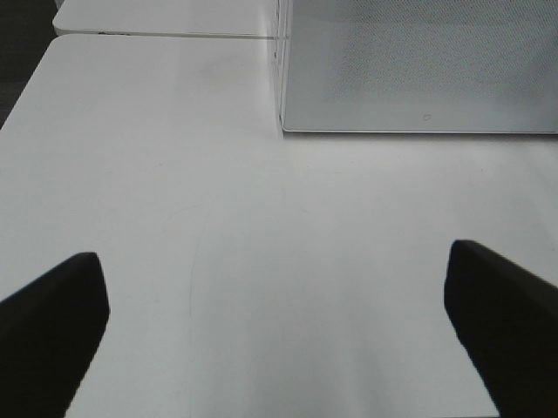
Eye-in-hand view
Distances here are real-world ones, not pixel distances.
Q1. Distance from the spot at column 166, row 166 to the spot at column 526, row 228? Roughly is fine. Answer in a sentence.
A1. The distance from the spot at column 526, row 228 to the spot at column 166, row 166 is 38 cm.

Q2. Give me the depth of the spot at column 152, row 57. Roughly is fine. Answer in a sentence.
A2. The spot at column 152, row 57 has a depth from the camera of 63 cm.

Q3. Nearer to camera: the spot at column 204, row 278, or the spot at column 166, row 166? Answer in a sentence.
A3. Measured from the camera, the closer of the spot at column 204, row 278 and the spot at column 166, row 166 is the spot at column 204, row 278.

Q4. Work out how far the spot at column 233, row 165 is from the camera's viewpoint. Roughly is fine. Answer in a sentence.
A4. The spot at column 233, row 165 has a depth from the camera of 48 cm.

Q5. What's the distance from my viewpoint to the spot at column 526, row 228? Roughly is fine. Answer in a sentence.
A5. From the lens, the spot at column 526, row 228 is about 43 cm away.

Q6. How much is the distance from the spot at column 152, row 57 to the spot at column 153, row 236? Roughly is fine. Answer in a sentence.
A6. From the spot at column 152, row 57 to the spot at column 153, row 236 it is 33 cm.

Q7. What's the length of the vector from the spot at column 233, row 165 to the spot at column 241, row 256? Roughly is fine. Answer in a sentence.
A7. The segment joining the spot at column 233, row 165 and the spot at column 241, row 256 has a length of 12 cm.

